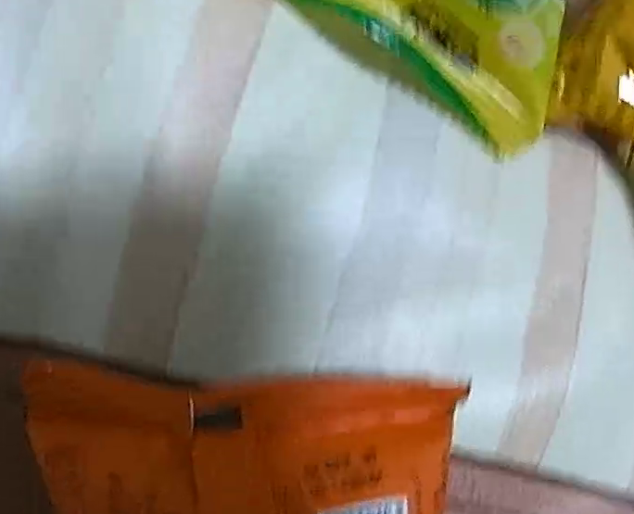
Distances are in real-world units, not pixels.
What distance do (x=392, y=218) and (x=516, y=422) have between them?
2.16 inches

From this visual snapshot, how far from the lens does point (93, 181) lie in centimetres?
10.6

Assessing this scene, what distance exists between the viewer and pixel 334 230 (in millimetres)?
116

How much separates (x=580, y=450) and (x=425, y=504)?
0.06 metres

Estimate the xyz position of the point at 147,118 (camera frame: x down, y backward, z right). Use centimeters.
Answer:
(-2.9, -10.9, -3.3)

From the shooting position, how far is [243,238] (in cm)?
11.2

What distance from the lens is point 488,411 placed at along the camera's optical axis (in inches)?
4.78

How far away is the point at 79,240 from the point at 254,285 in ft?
0.12

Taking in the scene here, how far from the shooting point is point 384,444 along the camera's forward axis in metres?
0.09

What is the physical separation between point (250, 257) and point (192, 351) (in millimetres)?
22

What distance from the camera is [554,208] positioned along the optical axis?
12.8 centimetres

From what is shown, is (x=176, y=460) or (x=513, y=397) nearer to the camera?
(x=176, y=460)

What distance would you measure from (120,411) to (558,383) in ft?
0.33

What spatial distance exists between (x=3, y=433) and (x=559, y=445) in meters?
0.13

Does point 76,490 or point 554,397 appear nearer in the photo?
point 76,490

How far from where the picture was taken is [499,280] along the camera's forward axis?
12.3 centimetres

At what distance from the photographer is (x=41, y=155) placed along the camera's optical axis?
10.4 centimetres

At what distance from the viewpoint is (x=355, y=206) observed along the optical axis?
0.384 feet

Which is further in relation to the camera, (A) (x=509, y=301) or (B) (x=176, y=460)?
(A) (x=509, y=301)

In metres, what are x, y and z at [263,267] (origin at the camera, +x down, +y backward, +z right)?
(0.002, -0.112, -0.010)

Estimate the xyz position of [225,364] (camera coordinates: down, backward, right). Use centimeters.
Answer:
(2.1, -10.8, -1.8)
